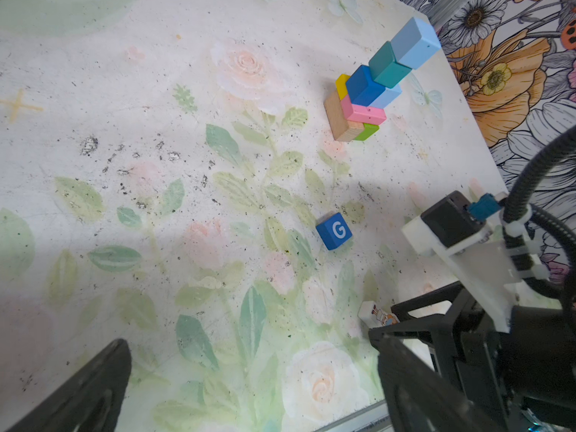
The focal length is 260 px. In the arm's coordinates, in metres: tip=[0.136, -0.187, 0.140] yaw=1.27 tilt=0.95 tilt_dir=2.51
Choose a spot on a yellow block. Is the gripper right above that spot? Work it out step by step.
Yellow block: at (342, 92)
Going straight down, the gripper lands at: (185, 343)
Error right in the picture ≈ 0.168 m
Error up in the picture ≈ 0.274 m
Picture right, in the arm's axes = (cos(yaw), sin(yaw)) = (cos(1.27), sin(1.27)) = (0.296, 0.955)
Picture up, in the arm's axes = (-sin(yaw), cos(yaw)) = (-0.955, 0.296)
Move = error right * picture right + error up * picture up = 0.168 * (0.296, 0.955) + 0.274 * (-0.955, 0.296) = (-0.212, 0.242) m
Target = tip + move = (0.136, -0.187) + (-0.212, 0.242) = (-0.076, 0.055) m
Length of the move = sqrt((-0.212)^2 + 0.242^2) = 0.322 m
Lined up (within 0.02 m)? 0.322 >= 0.02, so no
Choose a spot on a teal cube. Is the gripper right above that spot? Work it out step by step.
Teal cube: at (388, 71)
Going straight down, the gripper lands at: (185, 343)
Error right in the picture ≈ 0.183 m
Error up in the picture ≈ 0.258 m
Picture right, in the arm's axes = (cos(yaw), sin(yaw)) = (cos(1.27), sin(1.27)) = (0.296, 0.955)
Picture up, in the arm's axes = (-sin(yaw), cos(yaw)) = (-0.955, 0.296)
Move = error right * picture right + error up * picture up = 0.183 * (0.296, 0.955) + 0.258 * (-0.955, 0.296) = (-0.192, 0.251) m
Target = tip + move = (0.136, -0.187) + (-0.192, 0.251) = (-0.056, 0.064) m
Length of the move = sqrt((-0.192)^2 + 0.251^2) = 0.316 m
Lined up (within 0.02 m)? 0.316 >= 0.02, so no
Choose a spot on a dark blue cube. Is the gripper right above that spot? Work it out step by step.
Dark blue cube: at (335, 233)
Going straight down, the gripper lands at: (185, 343)
Error right in the picture ≈ 0.149 m
Error up in the picture ≈ 0.098 m
Picture right, in the arm's axes = (cos(yaw), sin(yaw)) = (cos(1.27), sin(1.27)) = (0.296, 0.955)
Picture up, in the arm's axes = (-sin(yaw), cos(yaw)) = (-0.955, 0.296)
Move = error right * picture right + error up * picture up = 0.149 * (0.296, 0.955) + 0.098 * (-0.955, 0.296) = (-0.049, 0.171) m
Target = tip + move = (0.136, -0.187) + (-0.049, 0.171) = (0.087, -0.016) m
Length of the move = sqrt((-0.049)^2 + 0.171^2) = 0.178 m
Lined up (within 0.02 m)? 0.178 >= 0.02, so no
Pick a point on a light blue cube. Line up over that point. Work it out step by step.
Light blue cube: at (416, 43)
Going straight down, the gripper lands at: (185, 343)
Error right in the picture ≈ 0.180 m
Error up in the picture ≈ 0.256 m
Picture right, in the arm's axes = (cos(yaw), sin(yaw)) = (cos(1.27), sin(1.27)) = (0.296, 0.955)
Picture up, in the arm's axes = (-sin(yaw), cos(yaw)) = (-0.955, 0.296)
Move = error right * picture right + error up * picture up = 0.180 * (0.296, 0.955) + 0.256 * (-0.955, 0.296) = (-0.191, 0.248) m
Target = tip + move = (0.136, -0.187) + (-0.191, 0.248) = (-0.055, 0.061) m
Length of the move = sqrt((-0.191)^2 + 0.248^2) = 0.313 m
Lined up before moving (within 0.02 m)? 0.313 >= 0.02, so no
